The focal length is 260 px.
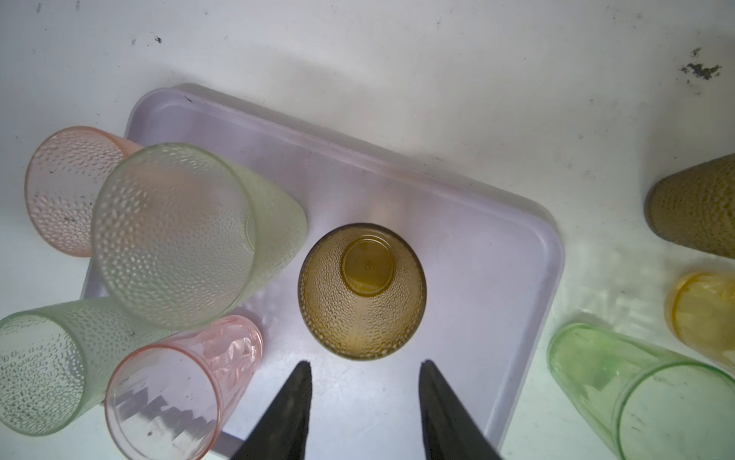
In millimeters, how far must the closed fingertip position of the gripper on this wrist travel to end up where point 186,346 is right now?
130

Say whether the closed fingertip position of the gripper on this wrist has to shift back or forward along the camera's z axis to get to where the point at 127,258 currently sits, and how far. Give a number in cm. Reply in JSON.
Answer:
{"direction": "forward", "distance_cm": 3.2}

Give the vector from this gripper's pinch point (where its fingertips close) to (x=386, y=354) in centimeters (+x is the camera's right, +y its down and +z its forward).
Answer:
(1.2, 1.7, 5.1)

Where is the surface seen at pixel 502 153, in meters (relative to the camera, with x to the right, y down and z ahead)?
(0.114, -0.056, 0.215)

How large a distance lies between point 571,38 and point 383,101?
159 millimetres

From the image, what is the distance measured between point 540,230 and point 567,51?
0.455ft

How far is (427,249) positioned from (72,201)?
0.847ft

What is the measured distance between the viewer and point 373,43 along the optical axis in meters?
0.22

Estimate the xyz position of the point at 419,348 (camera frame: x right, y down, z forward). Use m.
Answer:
(0.046, 0.099, 0.222)

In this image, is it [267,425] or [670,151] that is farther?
[670,151]

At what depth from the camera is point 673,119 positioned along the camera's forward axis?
0.21 m

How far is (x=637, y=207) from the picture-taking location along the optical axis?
21.0cm

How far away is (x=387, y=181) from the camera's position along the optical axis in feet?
0.71

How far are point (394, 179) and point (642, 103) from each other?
8.15 inches

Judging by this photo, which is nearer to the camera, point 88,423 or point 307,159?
point 307,159

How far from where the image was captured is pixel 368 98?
0.721ft

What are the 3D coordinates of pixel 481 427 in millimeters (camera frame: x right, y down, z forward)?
(98, 161, 220)

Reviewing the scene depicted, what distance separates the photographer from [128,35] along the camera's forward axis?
0.23 meters

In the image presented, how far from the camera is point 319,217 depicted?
0.730 ft

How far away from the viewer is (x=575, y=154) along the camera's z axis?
0.21 metres

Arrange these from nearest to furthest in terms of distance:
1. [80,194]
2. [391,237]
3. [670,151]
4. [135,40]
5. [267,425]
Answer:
[267,425]
[391,237]
[80,194]
[670,151]
[135,40]

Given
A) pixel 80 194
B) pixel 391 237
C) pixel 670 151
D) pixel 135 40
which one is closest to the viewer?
pixel 391 237

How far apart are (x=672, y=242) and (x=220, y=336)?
0.36 metres

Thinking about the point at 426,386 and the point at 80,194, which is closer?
the point at 426,386

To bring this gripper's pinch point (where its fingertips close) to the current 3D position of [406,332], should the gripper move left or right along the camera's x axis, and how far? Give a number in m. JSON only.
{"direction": "right", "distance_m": 0.024}

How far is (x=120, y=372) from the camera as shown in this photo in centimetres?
15.9

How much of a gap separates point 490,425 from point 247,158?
298mm
